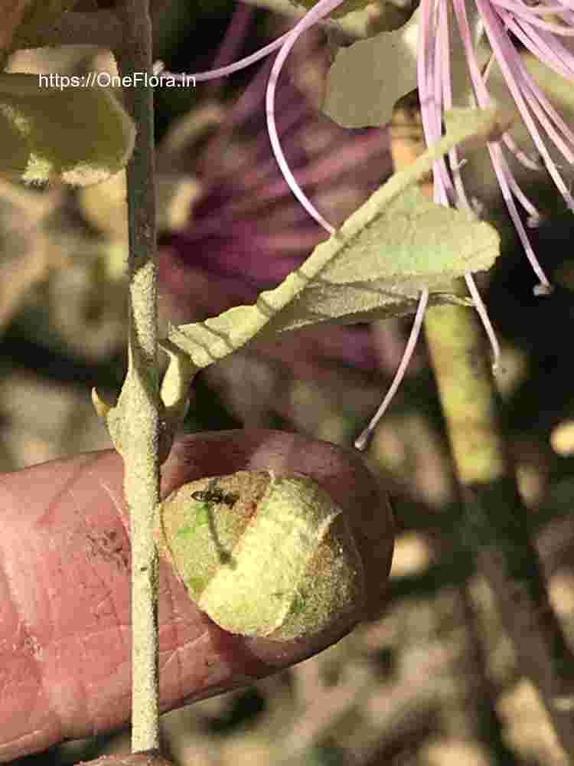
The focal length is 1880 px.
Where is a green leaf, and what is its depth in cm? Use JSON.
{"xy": [366, 261], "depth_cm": 12.2}
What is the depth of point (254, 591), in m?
0.130
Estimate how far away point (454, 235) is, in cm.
12.1
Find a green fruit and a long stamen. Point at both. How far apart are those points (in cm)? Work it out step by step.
Green fruit: pixel (263, 554), depth ≈ 13.1 cm
Long stamen: pixel (399, 374), depth ≈ 14.9 cm
Offset in the image plane ≈ 1.6 cm
Depth offset = 14.9 − 13.1 = 1.8 cm
Straight-line distance = √(offset in the image plane² + depth offset²) = √(1.6² + 1.8²) = 2.4 cm
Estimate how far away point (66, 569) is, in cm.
18.0
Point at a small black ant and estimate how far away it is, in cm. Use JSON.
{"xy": [215, 495], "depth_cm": 13.6}
